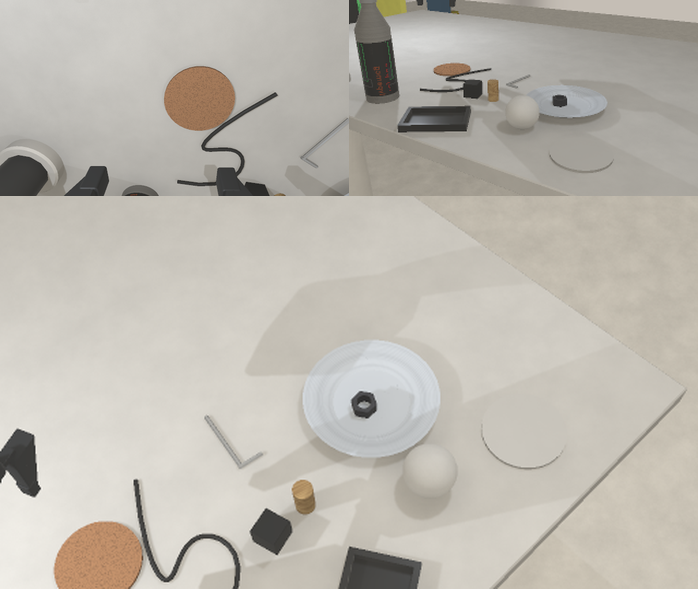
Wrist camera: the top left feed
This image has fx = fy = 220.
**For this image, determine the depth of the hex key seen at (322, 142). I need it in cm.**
29.0 cm

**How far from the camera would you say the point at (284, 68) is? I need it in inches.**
10.0 in

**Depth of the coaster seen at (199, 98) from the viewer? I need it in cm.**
27.0 cm

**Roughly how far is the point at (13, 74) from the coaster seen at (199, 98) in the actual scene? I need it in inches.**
9.3 in

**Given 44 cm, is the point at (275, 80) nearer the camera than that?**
yes

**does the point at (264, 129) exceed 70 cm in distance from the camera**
no

